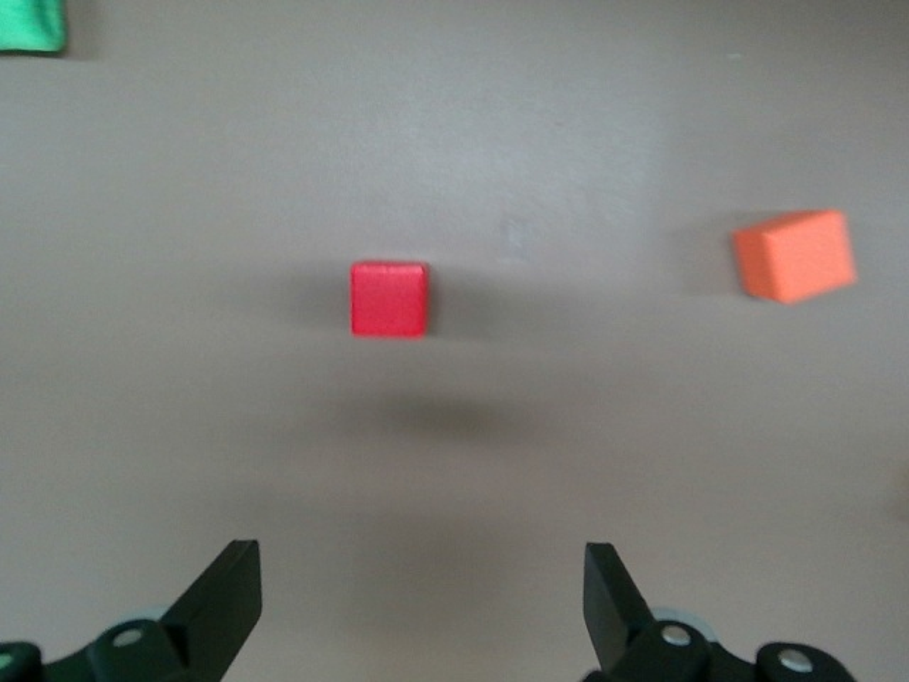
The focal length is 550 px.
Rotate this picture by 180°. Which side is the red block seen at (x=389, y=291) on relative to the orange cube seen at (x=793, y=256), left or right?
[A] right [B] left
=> A
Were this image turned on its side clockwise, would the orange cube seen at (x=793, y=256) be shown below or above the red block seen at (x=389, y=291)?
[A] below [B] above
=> A
